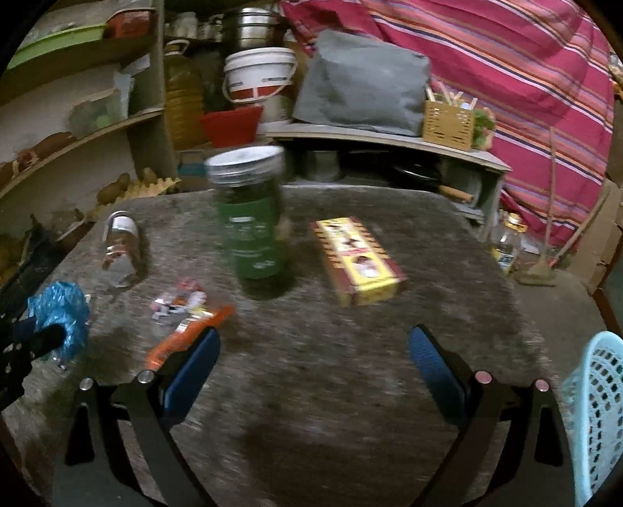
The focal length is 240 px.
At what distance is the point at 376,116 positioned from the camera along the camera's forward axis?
0.66 m

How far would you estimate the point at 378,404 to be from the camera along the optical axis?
136 millimetres

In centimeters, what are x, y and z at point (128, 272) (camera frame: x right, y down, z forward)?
(-22.2, 2.2, 23.2)

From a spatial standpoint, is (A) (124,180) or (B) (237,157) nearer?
(B) (237,157)

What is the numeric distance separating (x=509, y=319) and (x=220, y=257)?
0.33 metres

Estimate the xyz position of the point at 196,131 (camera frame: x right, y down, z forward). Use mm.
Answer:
(-463, -492, 808)

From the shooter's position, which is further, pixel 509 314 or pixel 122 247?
pixel 122 247

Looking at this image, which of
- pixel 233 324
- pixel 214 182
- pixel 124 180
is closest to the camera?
pixel 214 182

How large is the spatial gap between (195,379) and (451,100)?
33.00 inches

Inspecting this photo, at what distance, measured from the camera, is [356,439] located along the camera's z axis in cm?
11.7

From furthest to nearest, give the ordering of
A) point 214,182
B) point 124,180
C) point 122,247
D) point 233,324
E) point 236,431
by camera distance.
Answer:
point 124,180 → point 122,247 → point 233,324 → point 214,182 → point 236,431

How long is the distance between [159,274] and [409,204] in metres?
0.37

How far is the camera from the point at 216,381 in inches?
6.01

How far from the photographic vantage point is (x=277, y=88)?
777mm

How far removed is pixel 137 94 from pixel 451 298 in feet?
3.43

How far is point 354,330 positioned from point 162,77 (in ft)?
2.95

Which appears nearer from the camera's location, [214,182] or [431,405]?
[431,405]

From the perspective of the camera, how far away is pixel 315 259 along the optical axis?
0.871 ft

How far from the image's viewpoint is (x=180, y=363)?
0.249 feet

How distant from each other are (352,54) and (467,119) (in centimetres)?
40.8

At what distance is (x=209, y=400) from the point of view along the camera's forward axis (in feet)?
0.46

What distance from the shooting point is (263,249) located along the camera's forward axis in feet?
0.63

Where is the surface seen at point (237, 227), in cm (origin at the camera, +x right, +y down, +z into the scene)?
(-5.6, -2.0, 17.8)
